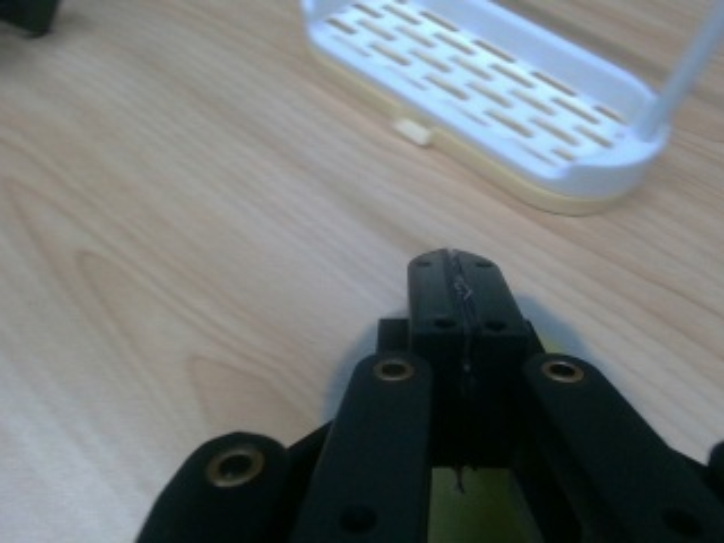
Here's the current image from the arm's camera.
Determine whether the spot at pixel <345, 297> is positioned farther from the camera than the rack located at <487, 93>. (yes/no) No
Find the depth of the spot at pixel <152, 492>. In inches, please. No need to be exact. 5 in
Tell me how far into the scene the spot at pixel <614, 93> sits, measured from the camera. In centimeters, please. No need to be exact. 19 cm
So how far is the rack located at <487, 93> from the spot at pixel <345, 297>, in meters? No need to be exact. 0.11 m
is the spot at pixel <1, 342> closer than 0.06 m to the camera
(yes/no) No
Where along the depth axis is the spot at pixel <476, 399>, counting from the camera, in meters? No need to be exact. 0.08 m
